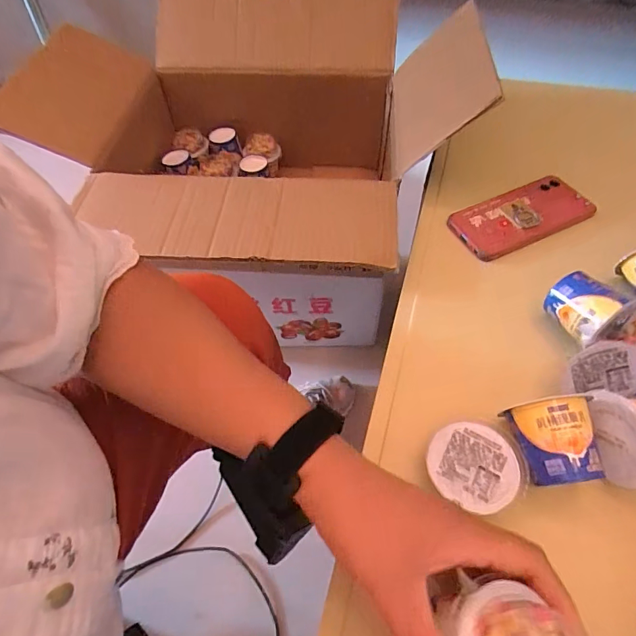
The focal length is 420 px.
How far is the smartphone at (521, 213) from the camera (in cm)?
49.5
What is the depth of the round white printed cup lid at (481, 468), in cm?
33.0
